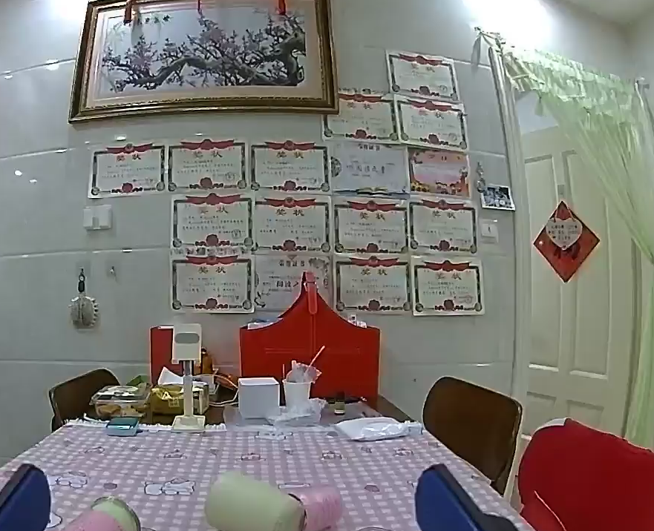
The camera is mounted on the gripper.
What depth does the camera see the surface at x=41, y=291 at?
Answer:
That's 140.9 cm.
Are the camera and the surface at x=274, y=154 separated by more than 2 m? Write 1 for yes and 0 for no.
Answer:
0
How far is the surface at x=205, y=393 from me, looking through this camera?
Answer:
About 112.8 cm from the camera.
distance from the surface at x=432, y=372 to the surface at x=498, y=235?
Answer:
They're about 57.4 cm apart.
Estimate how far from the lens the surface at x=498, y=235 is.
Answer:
Its depth is about 167.1 cm.
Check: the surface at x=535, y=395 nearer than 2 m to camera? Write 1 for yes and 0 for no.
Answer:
0
